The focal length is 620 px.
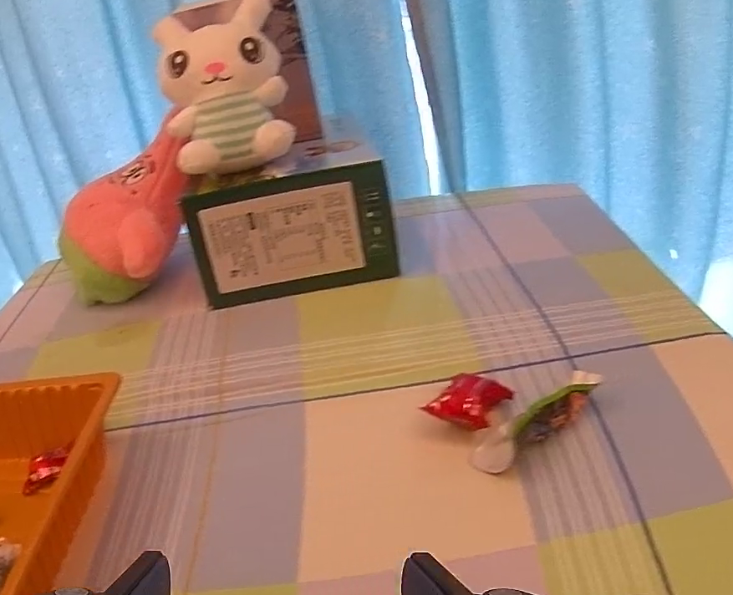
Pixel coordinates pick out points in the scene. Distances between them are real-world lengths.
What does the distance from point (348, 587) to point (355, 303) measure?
32.7 centimetres

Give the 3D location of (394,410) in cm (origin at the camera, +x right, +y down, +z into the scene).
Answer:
(2.2, 8.6, 47.6)

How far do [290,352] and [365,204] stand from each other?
0.168 meters

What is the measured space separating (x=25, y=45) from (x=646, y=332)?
1000mm

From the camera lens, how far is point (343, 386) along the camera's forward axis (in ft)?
1.668

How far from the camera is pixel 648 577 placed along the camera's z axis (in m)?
0.316

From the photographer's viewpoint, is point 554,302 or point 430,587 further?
point 554,302

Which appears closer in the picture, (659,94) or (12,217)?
(659,94)

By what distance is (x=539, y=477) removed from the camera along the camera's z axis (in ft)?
1.303

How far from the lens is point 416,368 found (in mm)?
518

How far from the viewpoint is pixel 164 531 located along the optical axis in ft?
1.278

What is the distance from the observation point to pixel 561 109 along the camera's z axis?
0.853 metres

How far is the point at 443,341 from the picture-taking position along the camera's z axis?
1.797 feet

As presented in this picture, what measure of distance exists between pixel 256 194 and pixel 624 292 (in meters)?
0.371

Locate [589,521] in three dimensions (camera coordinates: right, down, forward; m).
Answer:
(0.145, 0.134, 0.360)

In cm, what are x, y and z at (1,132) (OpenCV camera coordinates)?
(-66.9, -34.5, 101.6)

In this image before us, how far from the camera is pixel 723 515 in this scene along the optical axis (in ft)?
1.127

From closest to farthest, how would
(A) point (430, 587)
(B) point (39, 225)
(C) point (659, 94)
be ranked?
(A) point (430, 587)
(C) point (659, 94)
(B) point (39, 225)

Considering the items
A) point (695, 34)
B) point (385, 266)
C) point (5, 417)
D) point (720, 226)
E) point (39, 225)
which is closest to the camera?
point (5, 417)

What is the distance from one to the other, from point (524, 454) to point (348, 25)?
0.609 m

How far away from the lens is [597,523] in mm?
357

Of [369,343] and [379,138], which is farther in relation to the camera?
[379,138]

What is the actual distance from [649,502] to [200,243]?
472 millimetres
